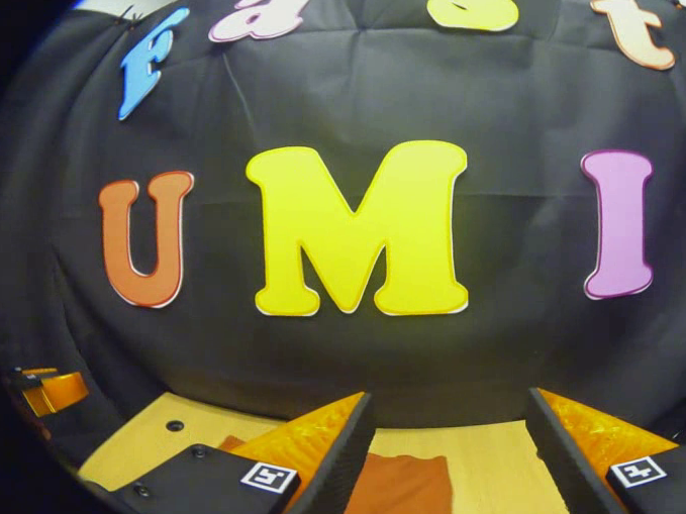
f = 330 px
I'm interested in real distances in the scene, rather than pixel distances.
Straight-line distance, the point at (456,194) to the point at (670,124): 34.6 centimeters.
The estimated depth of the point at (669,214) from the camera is 26.2 centimeters.
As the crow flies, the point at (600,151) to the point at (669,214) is 14.7 centimeters.
